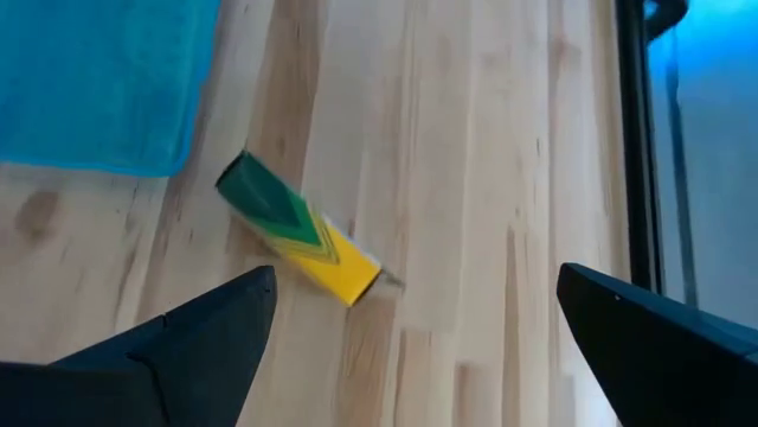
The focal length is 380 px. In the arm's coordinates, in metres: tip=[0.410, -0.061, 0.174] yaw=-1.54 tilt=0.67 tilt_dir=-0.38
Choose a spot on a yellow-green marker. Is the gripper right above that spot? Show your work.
Yellow-green marker: at (301, 231)
Going straight down, the gripper lands at: (344, 295)
Offset right in the image ≈ -0.026 m
Offset up in the image ≈ 0.034 m
Image right, in the arm's axes = (cos(yaw), sin(yaw)) = (cos(-1.54), sin(-1.54)) = (0.031, -1.000)
Image up, in the arm's axes = (-sin(yaw), cos(yaw)) = (1.000, 0.031)
Move = offset right × image right + offset up × image up = -0.026 × (0.031, -1.000) + 0.034 × (1.000, 0.031) = (0.033, 0.027) m
Goal = tip + move = (0.410, -0.061) + (0.033, 0.027) = (0.443, -0.034) m
Distance to move = √(0.033² + 0.027²) = 0.043 m
Lined up (within 0.02 m)? 0.043 ≥ 0.02, so no
